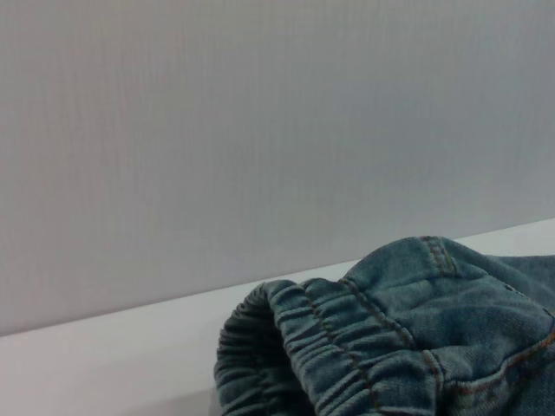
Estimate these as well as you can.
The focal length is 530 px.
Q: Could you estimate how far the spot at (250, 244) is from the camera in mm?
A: 383 mm
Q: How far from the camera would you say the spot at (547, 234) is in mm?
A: 483 mm
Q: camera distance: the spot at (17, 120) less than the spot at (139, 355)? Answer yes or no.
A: Yes
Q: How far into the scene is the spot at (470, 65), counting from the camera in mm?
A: 380 mm
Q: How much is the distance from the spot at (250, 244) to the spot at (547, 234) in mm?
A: 283 mm
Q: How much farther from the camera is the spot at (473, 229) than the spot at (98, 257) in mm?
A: 115 mm
